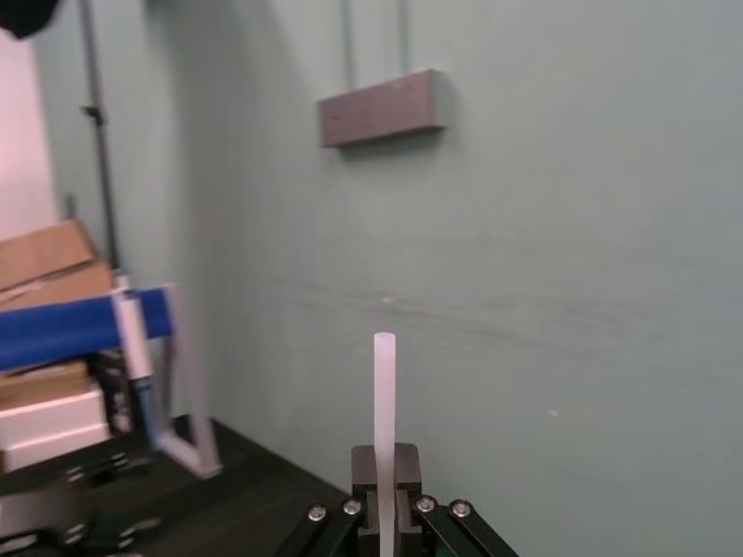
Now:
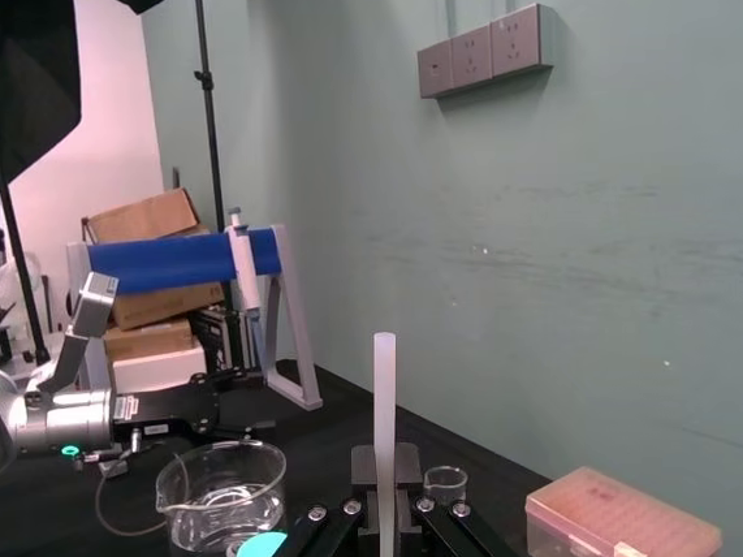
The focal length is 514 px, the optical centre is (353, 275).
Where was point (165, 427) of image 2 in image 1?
[27, 540]
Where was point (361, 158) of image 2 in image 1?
[264, 200]
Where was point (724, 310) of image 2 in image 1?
[599, 365]
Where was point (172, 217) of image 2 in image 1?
[63, 252]
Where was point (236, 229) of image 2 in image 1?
[123, 293]
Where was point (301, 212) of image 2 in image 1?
[204, 251]
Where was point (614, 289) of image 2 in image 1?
[505, 342]
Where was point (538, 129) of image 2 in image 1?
[433, 186]
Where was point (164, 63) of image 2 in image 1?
[56, 84]
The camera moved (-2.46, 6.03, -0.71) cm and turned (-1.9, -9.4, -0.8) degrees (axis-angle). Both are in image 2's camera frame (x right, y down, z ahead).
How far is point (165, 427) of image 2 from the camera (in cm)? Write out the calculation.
Match in image 1: (27, 540)
Lens distortion: small
With the camera's turn undone = (27, 540) rotated by (1.9, 9.4, 0.8) degrees = (136, 495)
Shift in y = 495 - 427 = 68 px
Pixels from centre = 495 - 275 = 220 px
Depth = (focal length * move down - pixels from centre * move ahead) / shift = (514 * 6.03 - 220 * (-0.71)) / 68 = (3099.42 - (-156.2)) / 68 = 3255.62 / 68 = 47.9 cm
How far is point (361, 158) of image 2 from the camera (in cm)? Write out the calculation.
Match in image 1: (264, 200)
Lens distortion: small
With the camera's turn undone = (264, 200) rotated by (1.9, 9.4, 0.8) degrees = (350, 183)
Shift in y = 183 - 158 = 25 px
Pixels from centre = 183 - 275 = -92 px
Depth = (focal length * move down - pixels from centre * move ahead) / shift = (514 * 6.03 - (-92) * (-0.71)) / 25 = (3099.42 - 65.32) / 25 = 3034.1 / 25 = 121.4 cm
